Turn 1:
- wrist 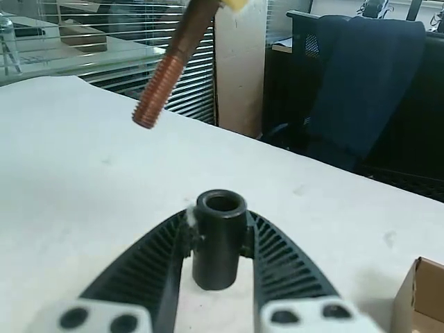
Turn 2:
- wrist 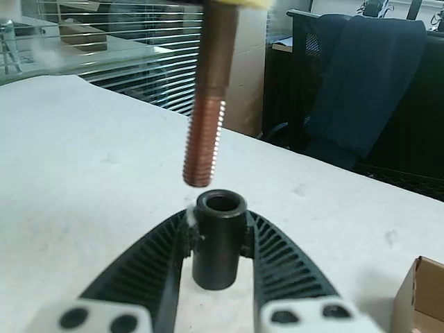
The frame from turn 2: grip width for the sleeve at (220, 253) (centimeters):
2
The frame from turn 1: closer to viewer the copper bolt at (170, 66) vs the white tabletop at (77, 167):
copper bolt
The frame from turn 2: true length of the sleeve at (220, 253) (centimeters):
4
